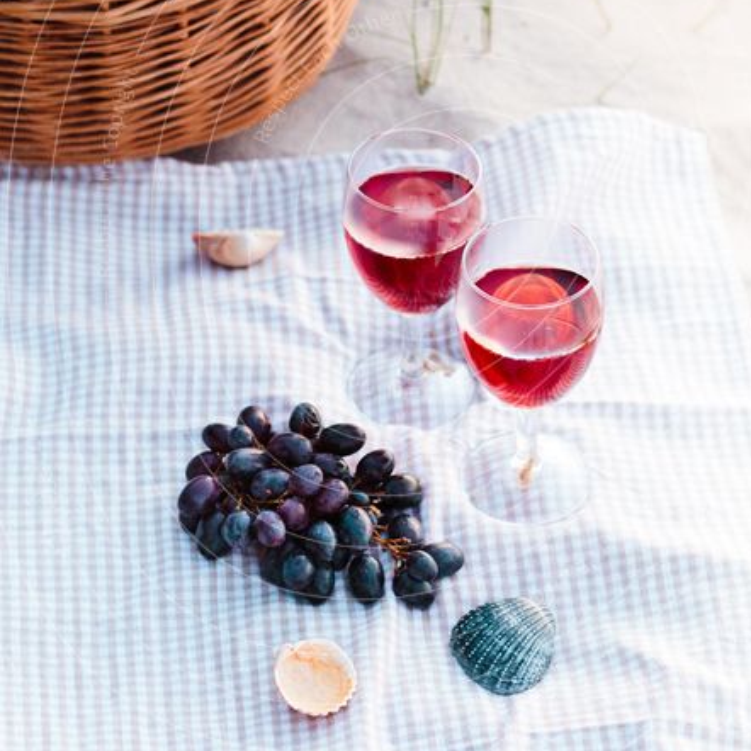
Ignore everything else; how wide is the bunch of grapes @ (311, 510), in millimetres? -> 89 millimetres
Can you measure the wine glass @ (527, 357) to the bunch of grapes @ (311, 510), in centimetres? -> 15.0 centimetres
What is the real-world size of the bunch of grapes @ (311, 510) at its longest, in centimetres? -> 14.7 centimetres
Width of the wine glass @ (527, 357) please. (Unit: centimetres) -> 6.2 centimetres
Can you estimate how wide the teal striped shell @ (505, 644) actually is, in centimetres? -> 5.2 centimetres
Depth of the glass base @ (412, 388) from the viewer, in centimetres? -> 128.7 centimetres
